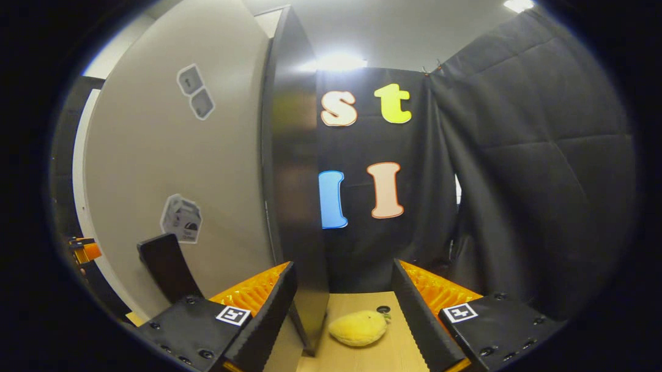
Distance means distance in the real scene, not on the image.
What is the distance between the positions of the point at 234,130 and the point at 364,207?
759mm

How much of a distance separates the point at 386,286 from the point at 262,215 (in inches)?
36.44

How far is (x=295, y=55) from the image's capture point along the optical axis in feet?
1.066

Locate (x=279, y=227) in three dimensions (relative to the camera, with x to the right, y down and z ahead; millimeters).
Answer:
(-79, 72, 284)

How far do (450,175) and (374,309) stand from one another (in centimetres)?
74.8

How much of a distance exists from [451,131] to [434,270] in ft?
2.555

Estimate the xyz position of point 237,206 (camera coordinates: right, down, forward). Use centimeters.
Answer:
(-11.1, 2.8, 21.0)

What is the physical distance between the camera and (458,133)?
0.693 meters

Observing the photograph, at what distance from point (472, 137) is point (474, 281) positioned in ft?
2.272

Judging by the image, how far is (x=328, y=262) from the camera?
864 millimetres

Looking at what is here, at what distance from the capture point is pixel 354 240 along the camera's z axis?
0.882 m

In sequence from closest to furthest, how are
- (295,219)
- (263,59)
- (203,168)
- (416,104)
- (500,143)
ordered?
(203,168)
(263,59)
(295,219)
(500,143)
(416,104)

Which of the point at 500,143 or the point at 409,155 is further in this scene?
the point at 409,155

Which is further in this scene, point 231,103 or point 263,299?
point 231,103

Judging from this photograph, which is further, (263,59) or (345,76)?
(345,76)

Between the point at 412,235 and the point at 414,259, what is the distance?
15.7 centimetres

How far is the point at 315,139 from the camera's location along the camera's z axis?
0.542 meters

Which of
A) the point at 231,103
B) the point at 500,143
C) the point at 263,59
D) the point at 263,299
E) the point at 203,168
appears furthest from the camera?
the point at 500,143

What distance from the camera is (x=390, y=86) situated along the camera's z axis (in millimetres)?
872

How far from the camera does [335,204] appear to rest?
854 millimetres

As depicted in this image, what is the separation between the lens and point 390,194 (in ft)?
2.902

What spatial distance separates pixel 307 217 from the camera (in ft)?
1.457

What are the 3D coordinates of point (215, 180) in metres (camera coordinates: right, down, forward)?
(-0.119, -0.006, 0.174)
